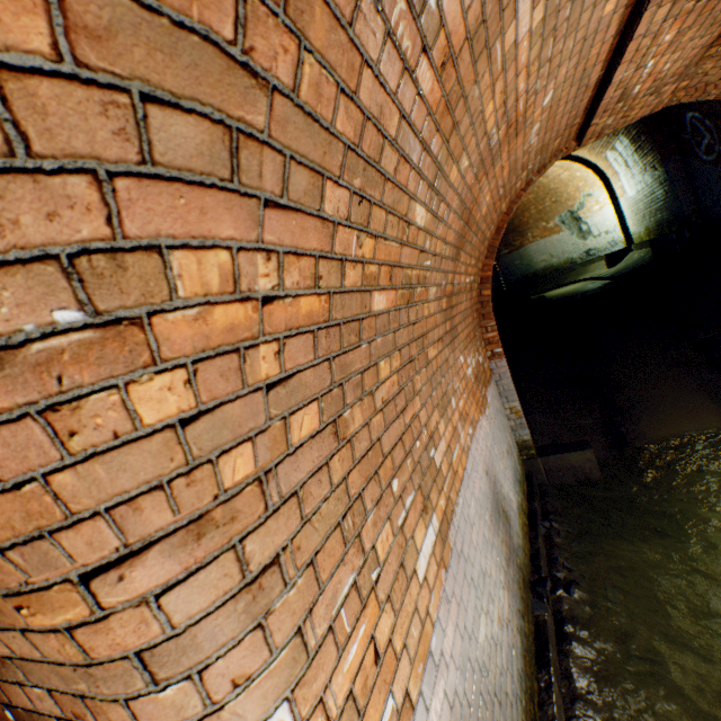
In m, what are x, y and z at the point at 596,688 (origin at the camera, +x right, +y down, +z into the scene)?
(1.77, 2.47, 2.71)

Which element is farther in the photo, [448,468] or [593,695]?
[593,695]

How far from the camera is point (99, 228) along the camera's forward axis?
47cm

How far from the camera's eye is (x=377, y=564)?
3.93 feet

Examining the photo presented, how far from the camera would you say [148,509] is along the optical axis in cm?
60

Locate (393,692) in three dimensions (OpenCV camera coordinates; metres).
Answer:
(0.10, 1.02, 1.10)

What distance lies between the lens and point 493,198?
360cm

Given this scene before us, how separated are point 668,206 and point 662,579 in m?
9.47

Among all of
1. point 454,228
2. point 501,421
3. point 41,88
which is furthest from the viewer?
point 501,421

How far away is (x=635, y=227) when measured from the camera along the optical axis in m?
11.7

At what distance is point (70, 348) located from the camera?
0.49 metres

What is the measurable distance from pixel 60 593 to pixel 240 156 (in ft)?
2.58

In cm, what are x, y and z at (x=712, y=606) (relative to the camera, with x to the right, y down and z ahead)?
(311, 217, 318)

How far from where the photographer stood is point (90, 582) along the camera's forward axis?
1.94 feet

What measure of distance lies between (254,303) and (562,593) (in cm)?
428

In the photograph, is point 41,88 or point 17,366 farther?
point 17,366

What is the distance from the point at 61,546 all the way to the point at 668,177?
37.4ft

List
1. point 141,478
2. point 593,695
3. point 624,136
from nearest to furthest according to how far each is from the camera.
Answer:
point 141,478
point 593,695
point 624,136

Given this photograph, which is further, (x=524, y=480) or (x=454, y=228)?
(x=524, y=480)

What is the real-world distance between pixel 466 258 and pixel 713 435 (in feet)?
15.9

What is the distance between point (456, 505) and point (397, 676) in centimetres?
113

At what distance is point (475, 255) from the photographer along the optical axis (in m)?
4.11

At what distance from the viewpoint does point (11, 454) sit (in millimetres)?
498
